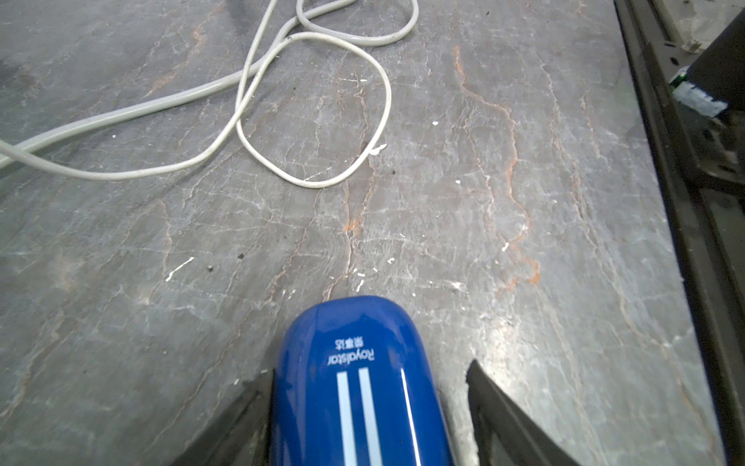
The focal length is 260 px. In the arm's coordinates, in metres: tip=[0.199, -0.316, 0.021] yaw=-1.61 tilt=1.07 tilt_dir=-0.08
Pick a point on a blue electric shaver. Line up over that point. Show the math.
Blue electric shaver: at (354, 387)
Going straight down, the gripper lands at: (370, 383)
Error right in the image ~ -0.006 m
Error up in the image ~ -0.003 m
Image right, in the arm's axes = (cos(yaw), sin(yaw)) = (cos(-1.61), sin(-1.61)) = (-0.039, -0.999)
Image up, in the arm's axes = (-sin(yaw), cos(yaw)) = (0.999, -0.039)
Move = error right * image right + error up * image up = -0.006 * (-0.039, -0.999) + (-0.003) * (0.999, -0.039) = (-0.003, 0.006) m
New position = tip + move = (0.199, -0.316) + (-0.003, 0.006) = (0.196, -0.310) m
Distance to move = sqrt((-0.003)**2 + 0.006**2) = 0.007 m
Already lined up (within 0.02 m)? 0.007 < 0.02, so yes
